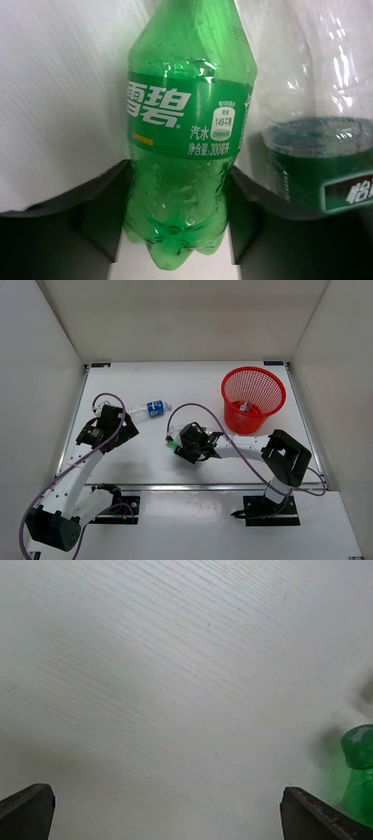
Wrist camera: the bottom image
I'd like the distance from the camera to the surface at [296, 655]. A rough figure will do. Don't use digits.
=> Three hundred six millimetres.
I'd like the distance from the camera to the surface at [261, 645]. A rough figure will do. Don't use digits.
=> Two hundred ninety-eight millimetres.
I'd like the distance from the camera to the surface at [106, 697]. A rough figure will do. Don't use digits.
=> Two hundred seventy-nine millimetres.
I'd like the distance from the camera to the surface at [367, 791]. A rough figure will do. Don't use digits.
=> Three hundred four millimetres.
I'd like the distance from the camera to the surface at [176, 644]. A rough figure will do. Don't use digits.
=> Two hundred eighty-four millimetres.
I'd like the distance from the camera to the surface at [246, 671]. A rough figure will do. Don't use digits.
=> Two hundred ninety-nine millimetres.
